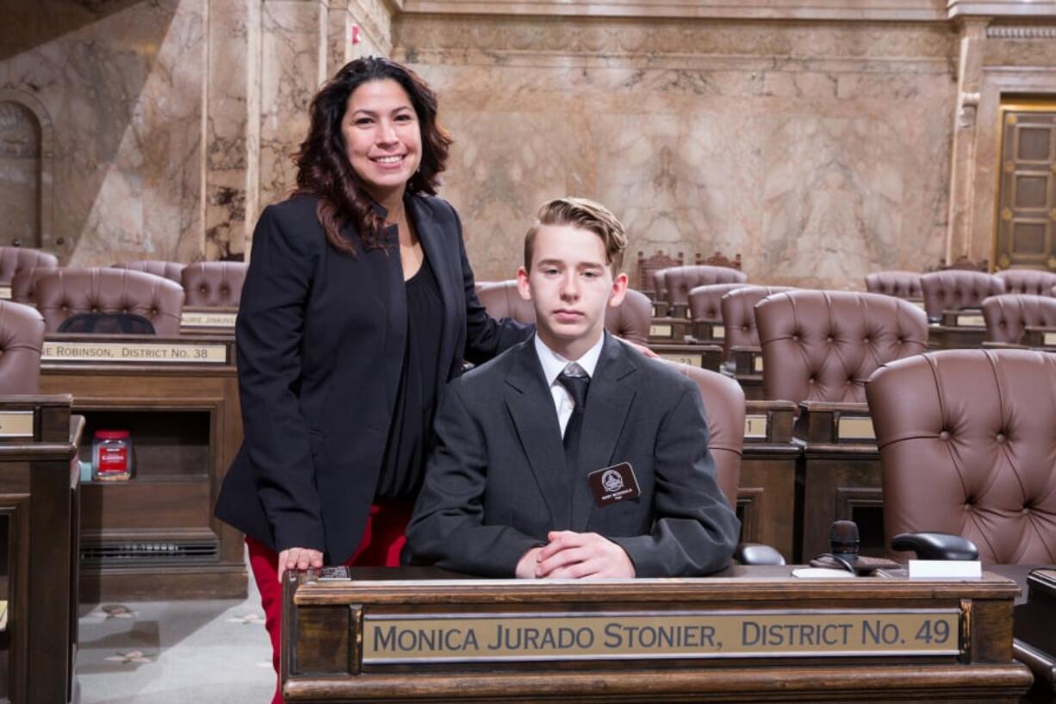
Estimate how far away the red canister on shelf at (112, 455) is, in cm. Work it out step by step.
Edges: (112, 429), (112, 481)
True span ≈ 20.4 cm
Span in the image = 481 − 429 = 52 px
Focal length ≈ 1260 px
Depth = focal length × true span ÷ span in the image = 1260 × 20.4 ÷ 52 = 494.3 cm
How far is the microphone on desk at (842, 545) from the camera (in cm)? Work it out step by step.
Edges: (851, 520), (851, 566)
True span ≈ 6.8 cm
Span in the image = 566 − 520 = 46 px
Depth = focal length × true span ÷ span in the image = 1260 × 6.8 ÷ 46 = 186.3 cm
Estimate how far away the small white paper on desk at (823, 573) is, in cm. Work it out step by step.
Edges: (790, 573), (852, 573)
True span ≈ 8.7 cm
Span in the image = 852 − 790 = 62 px
Depth = focal length × true span ÷ span in the image = 1260 × 8.7 ÷ 62 = 176.8 cm
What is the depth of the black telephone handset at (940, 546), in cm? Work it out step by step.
Edges: (890, 545), (977, 548)
True span ≈ 13.9 cm
Span in the image = √((977 − 890)² + (548 − 545)²) = 87 px
Depth = focal length × true span ÷ span in the image = 1260 × 13.9 ÷ 87 = 201.3 cm
